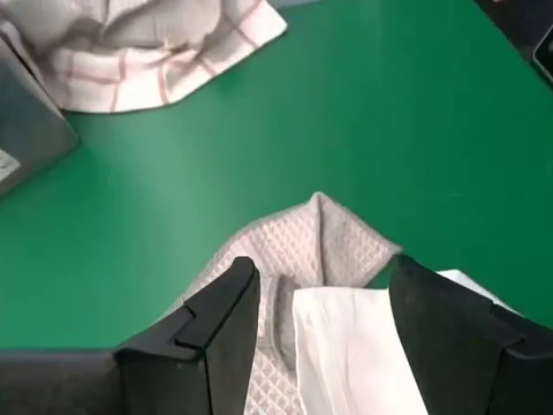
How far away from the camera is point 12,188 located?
36.1 cm

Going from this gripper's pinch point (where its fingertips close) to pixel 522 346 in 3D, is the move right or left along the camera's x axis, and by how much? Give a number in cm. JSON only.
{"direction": "right", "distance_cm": 2.5}

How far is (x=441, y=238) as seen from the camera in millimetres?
287

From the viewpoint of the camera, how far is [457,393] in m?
0.069

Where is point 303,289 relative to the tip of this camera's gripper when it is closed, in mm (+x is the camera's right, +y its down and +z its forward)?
(5, 37, 149)

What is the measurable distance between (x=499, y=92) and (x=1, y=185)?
473 millimetres

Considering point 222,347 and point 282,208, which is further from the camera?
point 282,208

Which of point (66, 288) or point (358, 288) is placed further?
point (66, 288)

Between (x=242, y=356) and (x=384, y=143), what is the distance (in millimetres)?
287

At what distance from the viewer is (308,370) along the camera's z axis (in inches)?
8.41

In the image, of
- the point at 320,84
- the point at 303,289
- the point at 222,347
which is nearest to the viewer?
the point at 222,347

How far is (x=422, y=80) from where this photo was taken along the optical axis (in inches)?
14.19

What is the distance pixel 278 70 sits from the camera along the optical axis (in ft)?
1.277

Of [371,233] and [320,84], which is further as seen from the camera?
[320,84]

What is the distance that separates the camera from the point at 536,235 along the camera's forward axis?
0.277 meters

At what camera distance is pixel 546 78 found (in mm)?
335

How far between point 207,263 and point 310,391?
0.136m

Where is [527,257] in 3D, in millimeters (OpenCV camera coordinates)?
(188, 38, 271)

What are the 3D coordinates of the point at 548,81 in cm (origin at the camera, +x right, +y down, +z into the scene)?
(25.1, -11.7, 33.3)

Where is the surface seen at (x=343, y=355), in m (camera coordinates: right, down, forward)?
(0.039, 0.085, 0.213)

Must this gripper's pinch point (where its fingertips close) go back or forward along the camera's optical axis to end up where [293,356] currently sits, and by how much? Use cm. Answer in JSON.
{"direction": "forward", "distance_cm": 12.5}

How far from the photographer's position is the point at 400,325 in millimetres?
95

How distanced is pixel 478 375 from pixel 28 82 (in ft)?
1.236

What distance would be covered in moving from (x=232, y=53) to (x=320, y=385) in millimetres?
339

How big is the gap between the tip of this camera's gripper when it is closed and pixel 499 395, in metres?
0.057

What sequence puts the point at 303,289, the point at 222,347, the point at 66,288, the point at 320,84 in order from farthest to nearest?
the point at 320,84
the point at 66,288
the point at 303,289
the point at 222,347

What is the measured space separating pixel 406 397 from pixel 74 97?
0.412 meters
